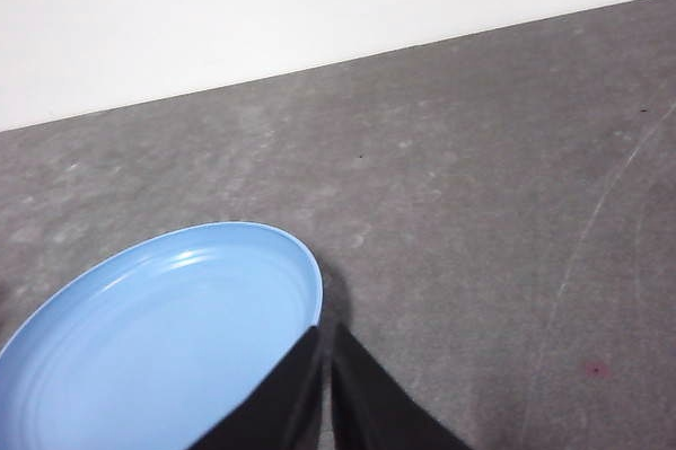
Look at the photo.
How far off are the gripper fingertips from the blue plate at <135, 359>, in cm? Just the number.

22.2

